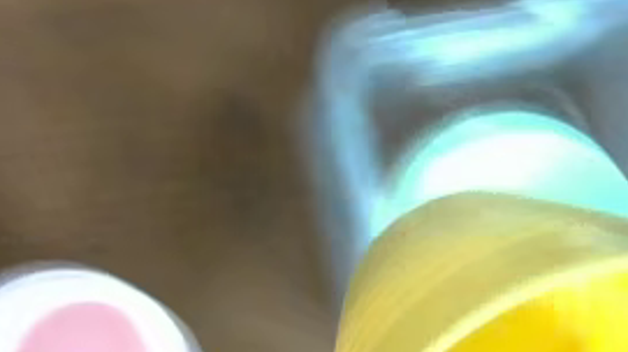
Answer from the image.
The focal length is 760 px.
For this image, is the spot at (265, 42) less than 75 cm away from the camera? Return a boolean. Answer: true
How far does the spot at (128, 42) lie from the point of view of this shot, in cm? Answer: 33.4
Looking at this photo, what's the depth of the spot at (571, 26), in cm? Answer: 34.2
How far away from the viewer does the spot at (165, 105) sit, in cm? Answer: 33.5
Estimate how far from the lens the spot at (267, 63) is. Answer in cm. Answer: 34.9
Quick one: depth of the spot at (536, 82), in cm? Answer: 38.2
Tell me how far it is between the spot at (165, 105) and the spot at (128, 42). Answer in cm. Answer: 3.1
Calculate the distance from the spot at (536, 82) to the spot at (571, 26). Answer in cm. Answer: 4.5
